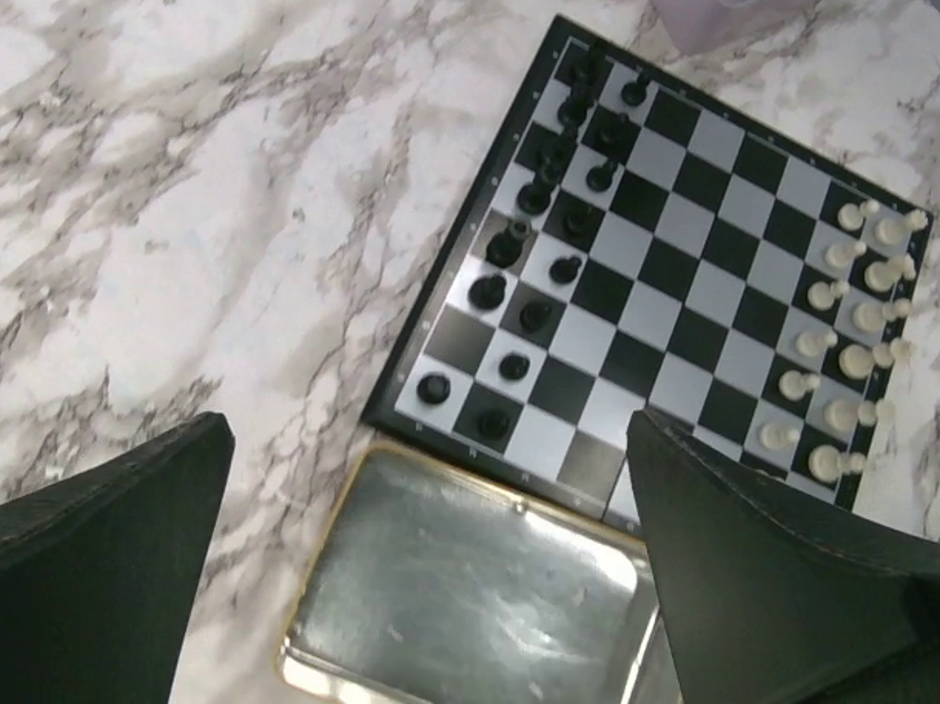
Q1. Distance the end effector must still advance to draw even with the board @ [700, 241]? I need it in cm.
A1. 22.4 cm

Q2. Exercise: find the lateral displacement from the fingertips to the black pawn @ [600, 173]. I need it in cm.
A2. Right: 9.3 cm

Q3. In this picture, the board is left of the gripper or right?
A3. Right

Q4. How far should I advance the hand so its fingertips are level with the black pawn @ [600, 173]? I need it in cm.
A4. 24.9 cm

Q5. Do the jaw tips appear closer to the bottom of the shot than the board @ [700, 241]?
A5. Yes

